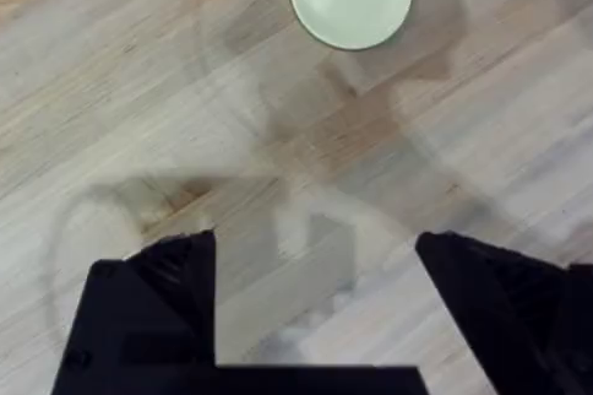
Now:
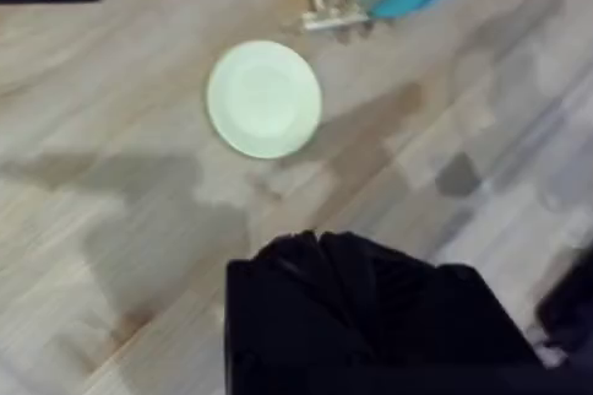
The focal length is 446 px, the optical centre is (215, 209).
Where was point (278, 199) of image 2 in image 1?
[353, 94]
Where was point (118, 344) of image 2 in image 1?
[173, 209]
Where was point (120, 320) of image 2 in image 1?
[177, 188]
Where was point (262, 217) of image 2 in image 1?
[332, 112]
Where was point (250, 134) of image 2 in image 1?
[331, 22]
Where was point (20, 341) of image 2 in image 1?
[81, 189]
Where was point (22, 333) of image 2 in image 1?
[84, 181]
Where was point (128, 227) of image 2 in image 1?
[195, 98]
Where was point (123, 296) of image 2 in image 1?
[182, 164]
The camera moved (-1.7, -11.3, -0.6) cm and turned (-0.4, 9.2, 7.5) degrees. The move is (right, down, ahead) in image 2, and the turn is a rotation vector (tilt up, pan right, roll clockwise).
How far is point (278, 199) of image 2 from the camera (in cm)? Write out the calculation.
Match in image 1: (353, 94)
Lens distortion: small
With the camera's turn undone = (353, 94) rotated by (0.4, -9.2, -7.5) degrees = (262, 83)
Parallax in y = 83 − 199 = -116 px
Pixels from centre = 83 − 209 = -126 px
Depth = (focal length × move down − pixels from centre × move ahead) ÷ parallax = (446 × (-11.3) − (-126) × (-0.6)) ÷ (-116) = (-5039.8 − 75.6) ÷ (-116) = -5115.4 ÷ (-116) = 44.1 cm
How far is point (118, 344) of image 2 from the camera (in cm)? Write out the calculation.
Match in image 1: (173, 209)
Lens distortion: small
With the camera's turn undone = (173, 209) rotated by (0.4, -9.2, -7.5) degrees = (99, 216)
Parallax in y = 216 − 344 = -128 px
Pixels from centre = 216 − 209 = 7 px
Depth = (focal length × move down − pixels from centre × move ahead) ÷ parallax = (446 × (-11.3) − 7 × (-0.6)) ÷ (-128) = (-5039.8 − (-4.2)) ÷ (-128) = -5035.6 ÷ (-128) = 39.3 cm
